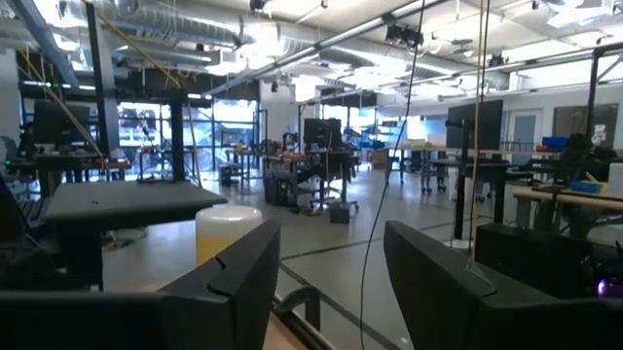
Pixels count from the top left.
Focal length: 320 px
Question: Which would the camera see as farther away: the surface at <261, 130> or the surface at <429, 286>?
a) the surface at <429, 286>
b) the surface at <261, 130>
Answer: b

Question: Give me the range from the camera to the surface at <273, 28>.
a) 14.8 ft
b) 7.4 ft
c) 10.4 ft
Answer: a

Question: I'd like to know the distance between the surface at <261, 130> and the surface at <273, 28>.
a) 5.1 ft
b) 3.0 ft
Answer: a

Question: How far off is the surface at <324, 125> from whoever took this picture?
a) 14.9 ft
b) 31.1 ft
Answer: a

